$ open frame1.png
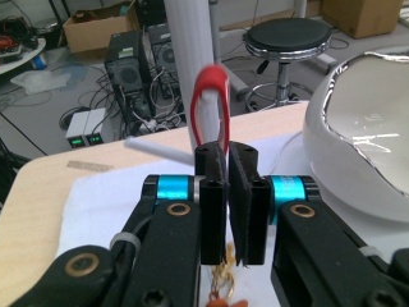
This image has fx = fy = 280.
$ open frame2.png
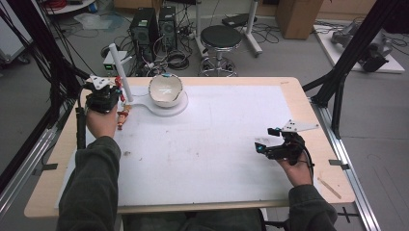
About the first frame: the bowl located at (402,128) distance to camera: 24.7 cm
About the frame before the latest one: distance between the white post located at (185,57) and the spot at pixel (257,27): 113.7 cm
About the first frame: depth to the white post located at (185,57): 13.9 cm
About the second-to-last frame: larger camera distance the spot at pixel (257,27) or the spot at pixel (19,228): the spot at pixel (257,27)
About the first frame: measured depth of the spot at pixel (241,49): 207.4 cm
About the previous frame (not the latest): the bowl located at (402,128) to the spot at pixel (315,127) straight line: 10.1 cm
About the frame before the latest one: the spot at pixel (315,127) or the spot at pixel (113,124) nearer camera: the spot at pixel (315,127)
